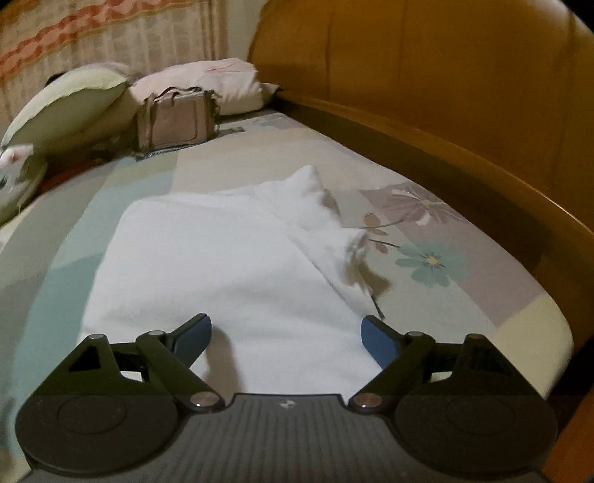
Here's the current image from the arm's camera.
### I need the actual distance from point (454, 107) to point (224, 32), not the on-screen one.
2.12 meters

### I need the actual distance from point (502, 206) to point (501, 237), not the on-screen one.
0.04 meters

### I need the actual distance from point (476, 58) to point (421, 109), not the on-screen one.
0.13 meters

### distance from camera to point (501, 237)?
0.25 meters

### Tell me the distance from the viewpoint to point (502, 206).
0.24 meters

